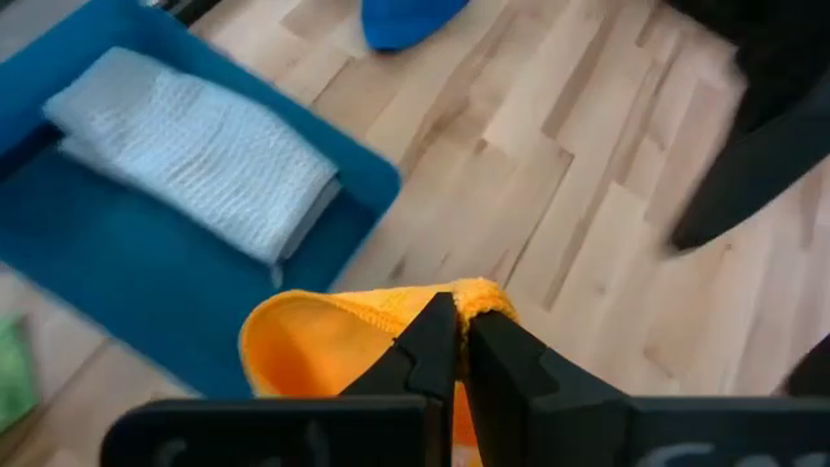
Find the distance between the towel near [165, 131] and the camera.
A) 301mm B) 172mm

A)

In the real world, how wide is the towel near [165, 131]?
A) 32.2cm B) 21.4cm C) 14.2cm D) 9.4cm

D)

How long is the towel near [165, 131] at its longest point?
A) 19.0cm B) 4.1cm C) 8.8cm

A)

